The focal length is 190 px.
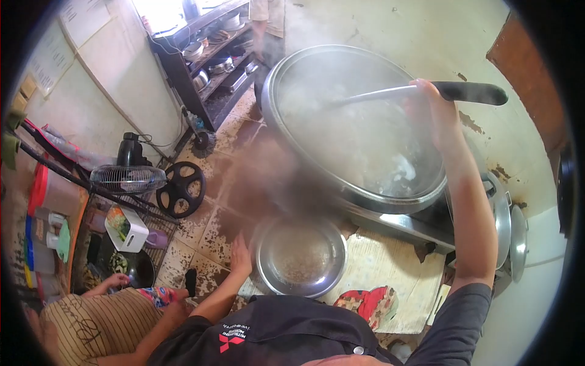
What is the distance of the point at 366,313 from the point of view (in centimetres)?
45.2

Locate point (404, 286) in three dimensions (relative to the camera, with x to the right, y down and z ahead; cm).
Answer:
(41.9, 34.1, 50.1)

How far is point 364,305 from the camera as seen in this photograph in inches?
18.39

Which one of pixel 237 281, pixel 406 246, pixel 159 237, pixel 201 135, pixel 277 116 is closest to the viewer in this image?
pixel 277 116

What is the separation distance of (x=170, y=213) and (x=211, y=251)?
48.6 cm

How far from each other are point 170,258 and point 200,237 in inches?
14.23

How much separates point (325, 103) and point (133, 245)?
3.654 feet

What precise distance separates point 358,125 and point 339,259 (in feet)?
1.202

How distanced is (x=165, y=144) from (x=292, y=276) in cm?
145.8

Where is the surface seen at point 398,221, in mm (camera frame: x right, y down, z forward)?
(317, 86, 453)

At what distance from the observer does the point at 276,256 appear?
1.748 ft

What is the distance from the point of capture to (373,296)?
18.92 inches

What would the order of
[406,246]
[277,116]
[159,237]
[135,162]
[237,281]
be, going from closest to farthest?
[277,116] < [237,281] < [406,246] < [135,162] < [159,237]

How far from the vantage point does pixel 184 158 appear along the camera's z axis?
153.0cm

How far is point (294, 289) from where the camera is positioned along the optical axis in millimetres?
478

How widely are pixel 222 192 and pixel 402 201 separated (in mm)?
1443

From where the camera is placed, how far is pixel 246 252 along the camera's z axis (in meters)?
0.518

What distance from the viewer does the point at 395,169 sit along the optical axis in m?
0.397

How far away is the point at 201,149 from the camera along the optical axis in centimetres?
155.7

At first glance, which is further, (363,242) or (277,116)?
(363,242)

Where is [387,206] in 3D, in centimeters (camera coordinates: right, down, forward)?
(16.8, 2.7, 27.5)

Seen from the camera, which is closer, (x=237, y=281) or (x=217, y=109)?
(x=237, y=281)
